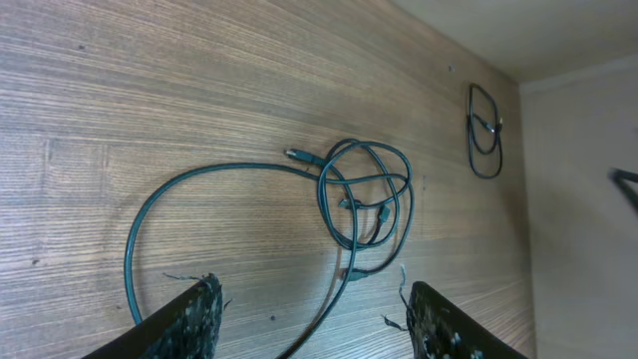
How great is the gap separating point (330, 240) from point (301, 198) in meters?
0.07

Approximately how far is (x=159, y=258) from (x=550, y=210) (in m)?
0.88

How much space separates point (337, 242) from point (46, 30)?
1.122 feet

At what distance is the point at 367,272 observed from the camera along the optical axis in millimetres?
435

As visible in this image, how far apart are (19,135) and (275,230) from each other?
0.23m

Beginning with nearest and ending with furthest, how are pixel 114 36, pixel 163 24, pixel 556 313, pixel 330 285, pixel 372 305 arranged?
pixel 114 36 → pixel 163 24 → pixel 330 285 → pixel 372 305 → pixel 556 313

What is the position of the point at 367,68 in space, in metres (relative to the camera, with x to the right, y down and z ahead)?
(0.070, -0.164, 0.472)

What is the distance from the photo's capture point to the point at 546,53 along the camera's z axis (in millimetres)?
693

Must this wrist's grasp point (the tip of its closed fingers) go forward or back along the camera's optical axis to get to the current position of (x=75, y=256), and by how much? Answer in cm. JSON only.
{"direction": "forward", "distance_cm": 14.6}

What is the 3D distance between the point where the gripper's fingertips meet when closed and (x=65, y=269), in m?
0.24

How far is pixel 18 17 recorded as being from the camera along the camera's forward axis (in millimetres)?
233

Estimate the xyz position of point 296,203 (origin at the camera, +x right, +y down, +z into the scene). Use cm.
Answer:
(-2.7, 2.7, 37.4)

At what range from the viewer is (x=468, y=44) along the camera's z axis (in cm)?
65.9

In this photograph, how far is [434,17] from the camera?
1.864ft

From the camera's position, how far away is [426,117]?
559mm

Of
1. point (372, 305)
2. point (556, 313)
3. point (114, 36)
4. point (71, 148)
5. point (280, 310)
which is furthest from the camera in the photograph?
point (556, 313)

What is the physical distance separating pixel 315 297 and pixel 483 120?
0.56 meters

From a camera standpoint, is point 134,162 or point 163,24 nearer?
point 134,162

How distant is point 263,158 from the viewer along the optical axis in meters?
0.35

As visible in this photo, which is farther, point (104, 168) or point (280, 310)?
point (280, 310)

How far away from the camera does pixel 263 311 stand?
0.34m

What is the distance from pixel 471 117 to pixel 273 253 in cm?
52.2

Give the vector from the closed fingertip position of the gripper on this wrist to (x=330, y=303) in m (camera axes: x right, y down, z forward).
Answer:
(0.014, 0.116, 0.296)

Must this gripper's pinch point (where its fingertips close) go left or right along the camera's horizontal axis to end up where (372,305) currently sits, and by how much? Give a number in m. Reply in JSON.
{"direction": "right", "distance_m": 0.073}

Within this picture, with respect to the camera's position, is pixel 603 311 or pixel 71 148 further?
pixel 603 311

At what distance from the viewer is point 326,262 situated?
1.292 ft

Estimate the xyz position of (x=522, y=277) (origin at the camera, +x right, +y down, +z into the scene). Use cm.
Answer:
(48.9, 23.4, 77.0)
